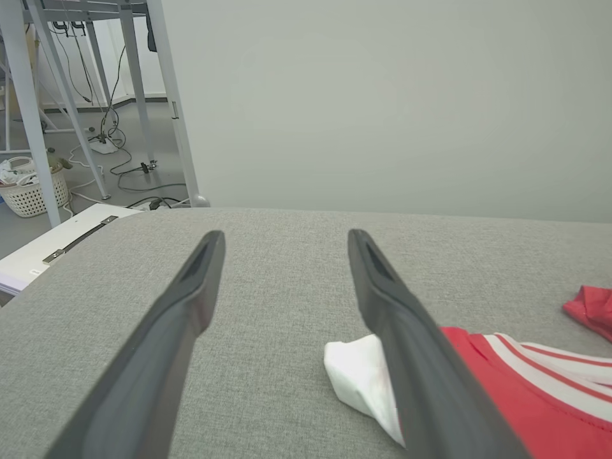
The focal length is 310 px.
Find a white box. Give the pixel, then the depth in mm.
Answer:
(48,248), 644 mm

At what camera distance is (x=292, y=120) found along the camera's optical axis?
57.5 cm

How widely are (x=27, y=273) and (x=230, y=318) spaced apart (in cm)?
60.3

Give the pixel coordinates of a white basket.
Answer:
(28, 192)

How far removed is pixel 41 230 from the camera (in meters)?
1.01

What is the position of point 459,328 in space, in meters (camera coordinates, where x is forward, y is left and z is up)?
(0.233, -0.109, -0.070)

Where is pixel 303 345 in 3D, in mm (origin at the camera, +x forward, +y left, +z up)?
(235, 2, -87)

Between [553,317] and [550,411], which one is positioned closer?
[550,411]

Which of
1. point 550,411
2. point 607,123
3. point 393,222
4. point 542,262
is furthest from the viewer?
point 607,123

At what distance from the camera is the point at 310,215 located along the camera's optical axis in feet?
1.35

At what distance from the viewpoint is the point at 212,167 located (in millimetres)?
656

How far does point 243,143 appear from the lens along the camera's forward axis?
2.012 ft

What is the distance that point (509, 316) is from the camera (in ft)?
0.85

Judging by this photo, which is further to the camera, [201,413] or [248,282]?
[248,282]

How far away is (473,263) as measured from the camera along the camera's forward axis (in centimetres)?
31.7

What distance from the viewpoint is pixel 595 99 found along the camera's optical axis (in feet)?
1.63

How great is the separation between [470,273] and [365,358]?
0.15m

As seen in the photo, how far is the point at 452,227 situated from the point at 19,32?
1.05 metres

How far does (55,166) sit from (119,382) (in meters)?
1.50
